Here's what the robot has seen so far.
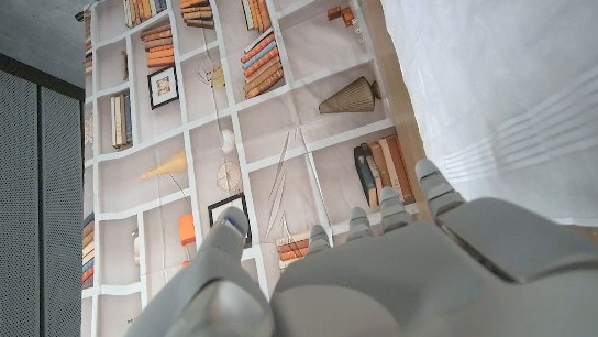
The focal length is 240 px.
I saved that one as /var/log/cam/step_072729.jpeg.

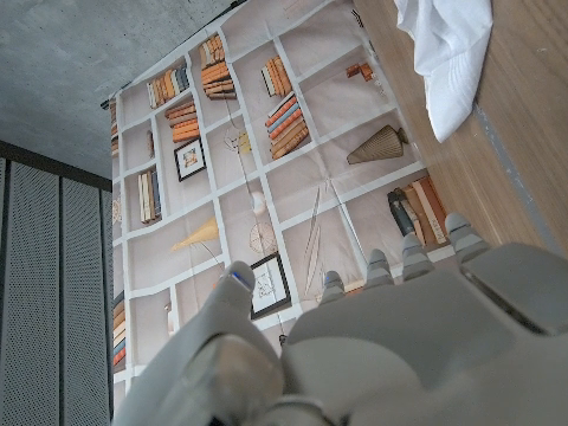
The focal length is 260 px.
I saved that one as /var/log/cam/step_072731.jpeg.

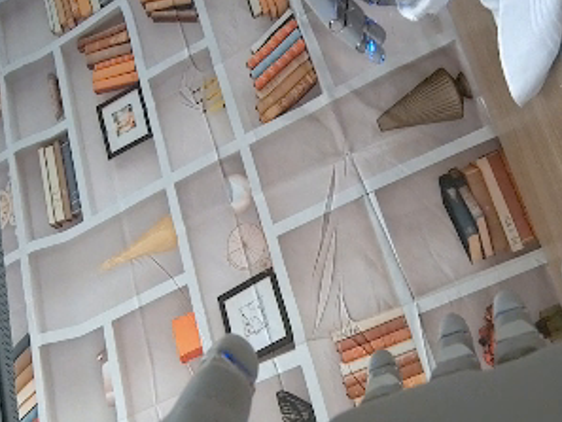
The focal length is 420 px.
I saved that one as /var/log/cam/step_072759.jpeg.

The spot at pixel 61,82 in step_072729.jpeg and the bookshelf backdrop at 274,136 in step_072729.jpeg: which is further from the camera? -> the spot at pixel 61,82 in step_072729.jpeg
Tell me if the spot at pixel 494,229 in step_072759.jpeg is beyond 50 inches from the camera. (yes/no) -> no
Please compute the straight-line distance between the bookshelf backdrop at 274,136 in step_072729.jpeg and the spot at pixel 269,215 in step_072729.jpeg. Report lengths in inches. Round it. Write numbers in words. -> six inches
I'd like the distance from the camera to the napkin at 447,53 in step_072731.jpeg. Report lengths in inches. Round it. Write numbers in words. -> eleven inches
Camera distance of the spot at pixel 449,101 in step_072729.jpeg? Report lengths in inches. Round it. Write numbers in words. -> ten inches
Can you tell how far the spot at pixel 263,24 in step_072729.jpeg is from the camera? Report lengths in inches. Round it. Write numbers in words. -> twenty-five inches
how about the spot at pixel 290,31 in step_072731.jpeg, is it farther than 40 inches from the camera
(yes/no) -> no
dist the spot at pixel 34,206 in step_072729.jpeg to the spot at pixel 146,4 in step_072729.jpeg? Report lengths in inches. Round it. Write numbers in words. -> thirty-nine inches
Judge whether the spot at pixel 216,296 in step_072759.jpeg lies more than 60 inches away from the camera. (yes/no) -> no
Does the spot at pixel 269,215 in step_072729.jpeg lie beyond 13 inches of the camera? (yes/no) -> yes
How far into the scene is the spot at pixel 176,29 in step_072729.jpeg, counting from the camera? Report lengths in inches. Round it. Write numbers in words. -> twenty-nine inches
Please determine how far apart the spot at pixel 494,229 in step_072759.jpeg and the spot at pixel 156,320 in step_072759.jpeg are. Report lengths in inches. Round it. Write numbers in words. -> twenty inches
